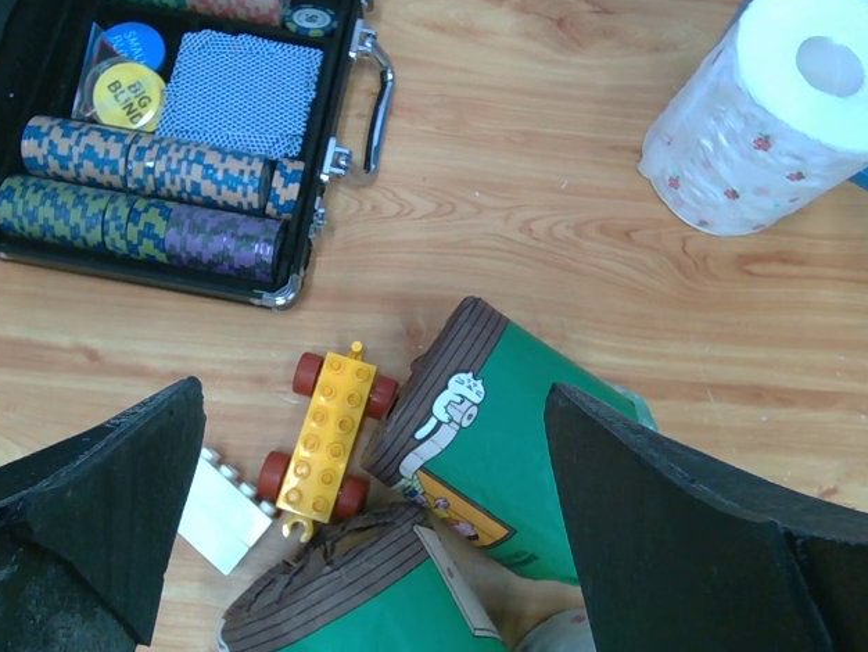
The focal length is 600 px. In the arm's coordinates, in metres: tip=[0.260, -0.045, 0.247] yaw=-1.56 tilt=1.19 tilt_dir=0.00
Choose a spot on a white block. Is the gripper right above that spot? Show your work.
White block: at (225, 512)
Spot straight below the gripper: (366, 453)
Offset right in the picture ≈ -0.079 m
Offset up in the picture ≈ -0.030 m
Picture right, in the arm's axes = (cos(yaw), sin(yaw)) = (cos(-1.56), sin(-1.56)) = (0.011, -1.000)
Picture up, in the arm's axes = (-sin(yaw), cos(yaw)) = (1.000, 0.011)
Move = offset right × picture right + offset up × picture up = -0.079 × (0.011, -1.000) + (-0.030) × (1.000, 0.011) = (-0.031, 0.079) m
Goal = tip + move = (0.260, -0.045) + (-0.031, 0.079) = (0.229, 0.034) m
Length of the move = √((-0.031)² + 0.079²) = 0.085 m
Lined up (within 0.02 m)? 0.085 ≥ 0.02, so no
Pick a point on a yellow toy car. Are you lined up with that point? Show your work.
Yellow toy car: at (332, 430)
Spot straight below the gripper: (366, 453)
Offset right in the picture ≈ -0.021 m
Offset up in the picture ≈ 0.017 m
Picture right, in the arm's axes = (cos(yaw), sin(yaw)) = (cos(-1.56), sin(-1.56)) = (0.011, -1.000)
Picture up, in the arm's axes = (-sin(yaw), cos(yaw)) = (1.000, 0.011)
Move = offset right × picture right + offset up × picture up = -0.021 × (0.011, -1.000) + 0.017 × (1.000, 0.011) = (0.017, 0.021) m
Goal = tip + move = (0.260, -0.045) + (0.017, 0.021) = (0.277, -0.024) m
Length of the move = √(0.017² + 0.021²) = 0.027 m
Lined up (within 0.02 m)? 0.027 ≥ 0.02, so no
